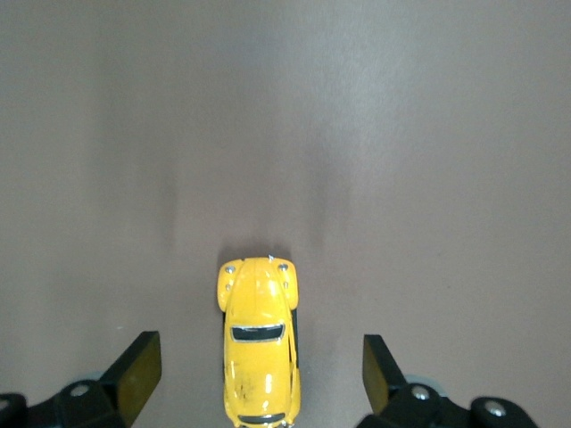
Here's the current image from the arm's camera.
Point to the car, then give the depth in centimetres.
column 259, row 353, 18 centimetres
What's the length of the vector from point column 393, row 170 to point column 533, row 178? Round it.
9 centimetres
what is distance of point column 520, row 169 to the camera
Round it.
23 centimetres
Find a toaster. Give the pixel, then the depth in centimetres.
Not found
